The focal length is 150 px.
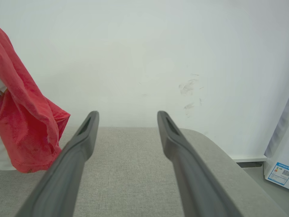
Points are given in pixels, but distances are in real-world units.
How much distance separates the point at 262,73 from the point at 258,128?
296mm

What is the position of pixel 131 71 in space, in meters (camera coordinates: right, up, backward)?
(-0.054, 0.152, -0.597)

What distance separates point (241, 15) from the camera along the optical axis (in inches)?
23.50

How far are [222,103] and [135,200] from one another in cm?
63.8

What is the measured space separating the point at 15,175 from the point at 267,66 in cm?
96.7

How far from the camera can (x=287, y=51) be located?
27.16 inches

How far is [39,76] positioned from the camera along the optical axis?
53.7 centimetres

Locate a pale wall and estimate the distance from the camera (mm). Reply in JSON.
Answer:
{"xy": [145, 60], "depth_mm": 592}

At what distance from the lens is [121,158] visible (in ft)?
1.095

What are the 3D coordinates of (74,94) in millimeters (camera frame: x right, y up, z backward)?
(-295, 60, -587)

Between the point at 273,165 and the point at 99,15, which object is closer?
the point at 99,15

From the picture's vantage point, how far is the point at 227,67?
666mm

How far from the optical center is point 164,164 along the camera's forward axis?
0.343m

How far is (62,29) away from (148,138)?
1.627ft

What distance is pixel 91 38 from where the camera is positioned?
1.728 feet

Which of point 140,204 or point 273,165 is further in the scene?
point 273,165

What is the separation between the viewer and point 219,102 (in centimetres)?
72.5

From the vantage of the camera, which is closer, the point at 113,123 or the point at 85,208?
the point at 85,208
